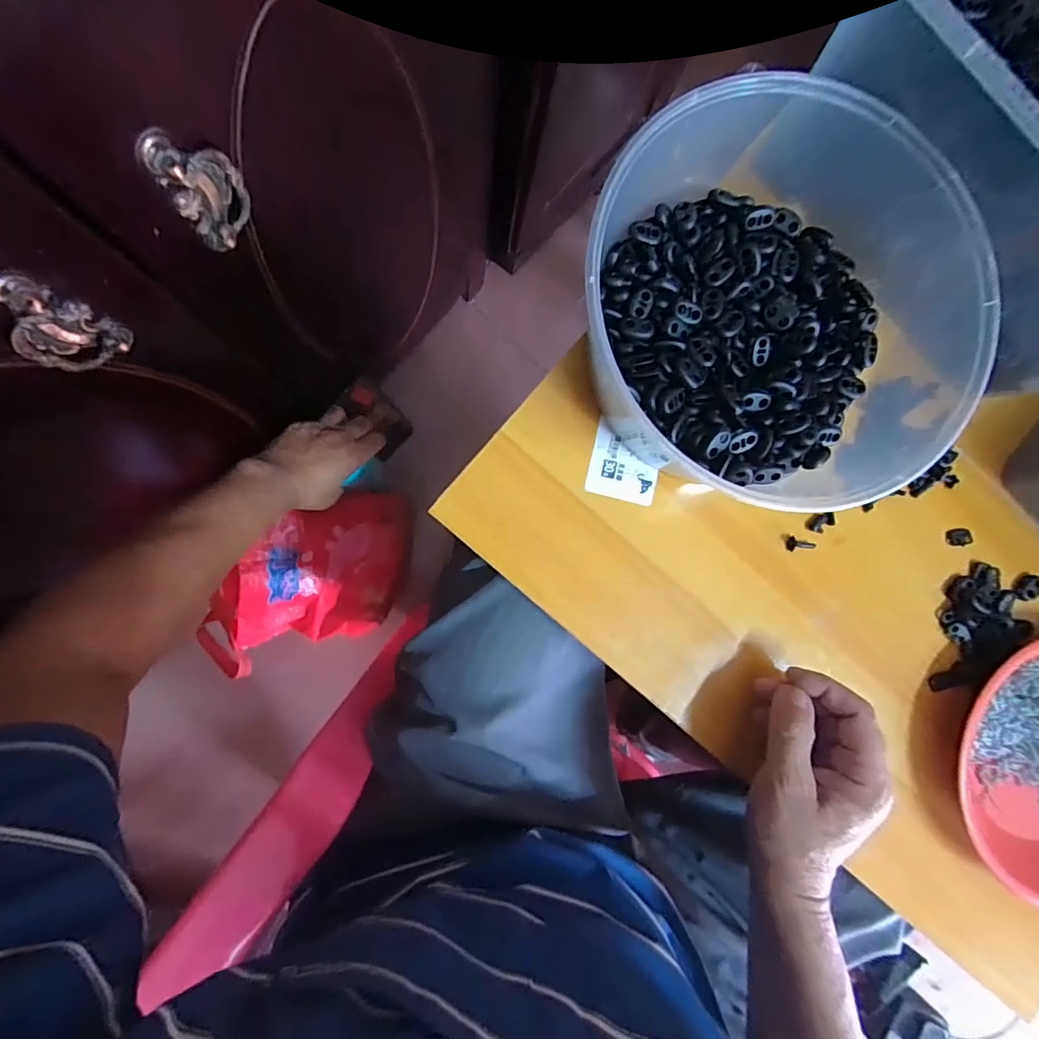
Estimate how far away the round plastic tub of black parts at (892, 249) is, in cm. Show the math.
Endpoints: (791, 72), (794, 513)
Actual size ≈ 27.5 cm
Apparent size = √((794 − 791)² + (513 − 72)²) = 441 px
Focal length ≈ 500 px
Distance = focal length × actual size ÷ apparent size = 500 × 27.5 ÷ 441 = 31.2 cm
